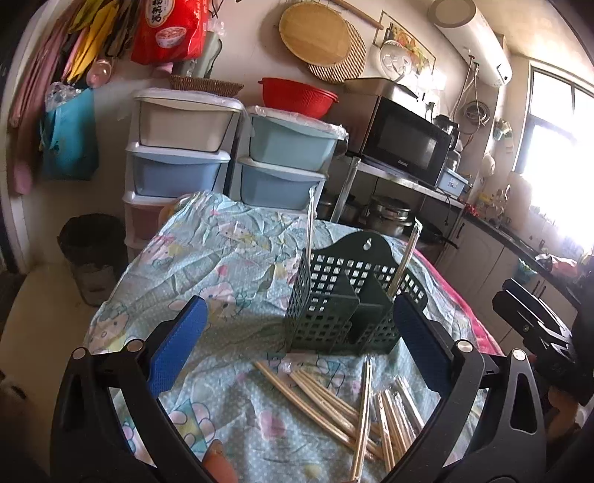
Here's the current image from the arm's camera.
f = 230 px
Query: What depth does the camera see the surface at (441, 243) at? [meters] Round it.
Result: 1.43 meters
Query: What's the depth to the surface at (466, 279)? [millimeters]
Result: 1336 millimeters
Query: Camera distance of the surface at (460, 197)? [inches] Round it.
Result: 55 inches
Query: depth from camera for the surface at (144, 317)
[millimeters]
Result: 240 millimeters
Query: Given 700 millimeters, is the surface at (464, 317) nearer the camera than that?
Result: yes
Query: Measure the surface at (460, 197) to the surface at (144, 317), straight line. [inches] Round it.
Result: 75 inches
